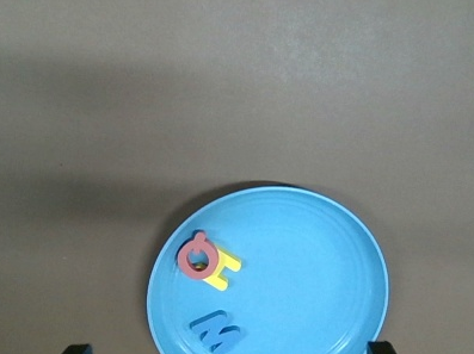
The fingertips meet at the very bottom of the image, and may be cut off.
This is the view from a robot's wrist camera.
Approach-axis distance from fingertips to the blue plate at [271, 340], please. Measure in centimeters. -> 22.9cm
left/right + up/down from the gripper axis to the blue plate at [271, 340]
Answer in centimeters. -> right 2.2cm; down 10.8cm
